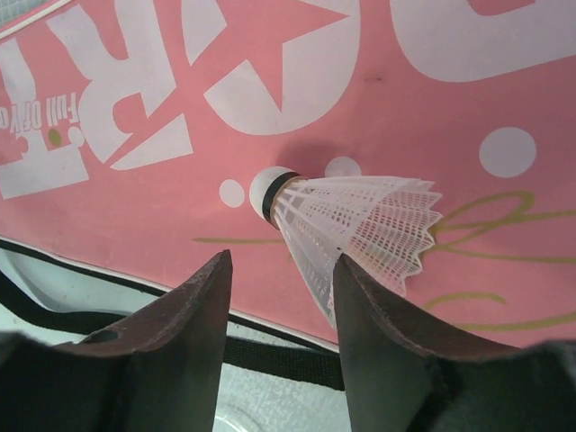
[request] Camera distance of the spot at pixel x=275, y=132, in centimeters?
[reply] 18.6 centimeters.
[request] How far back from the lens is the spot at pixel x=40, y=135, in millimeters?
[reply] 258 millimeters.
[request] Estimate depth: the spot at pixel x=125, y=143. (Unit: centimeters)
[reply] 23.2 centimeters.
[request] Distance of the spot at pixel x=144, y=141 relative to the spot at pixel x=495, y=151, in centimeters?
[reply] 18.2 centimeters.
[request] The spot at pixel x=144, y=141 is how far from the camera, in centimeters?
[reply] 22.6 centimeters.
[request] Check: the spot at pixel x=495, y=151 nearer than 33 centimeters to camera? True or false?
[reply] True.
